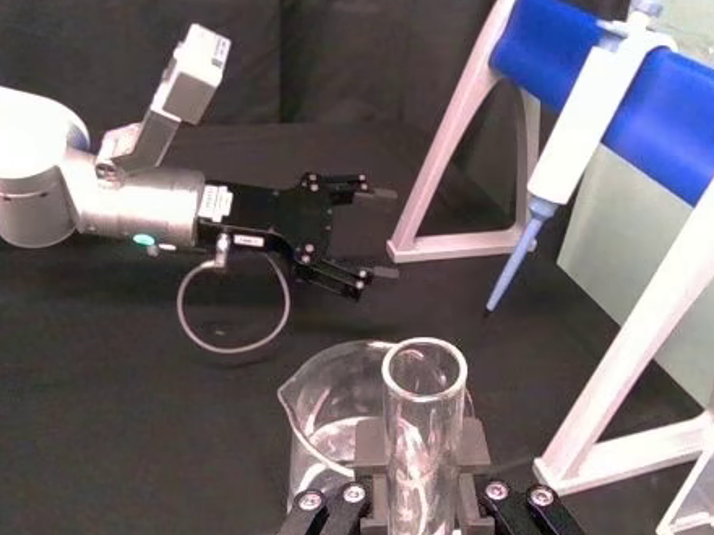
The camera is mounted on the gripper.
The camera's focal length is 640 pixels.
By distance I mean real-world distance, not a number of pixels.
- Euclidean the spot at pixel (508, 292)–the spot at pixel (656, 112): 274 millimetres.
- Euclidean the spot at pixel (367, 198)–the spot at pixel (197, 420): 211 millimetres.
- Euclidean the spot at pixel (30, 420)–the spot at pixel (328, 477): 252 millimetres.
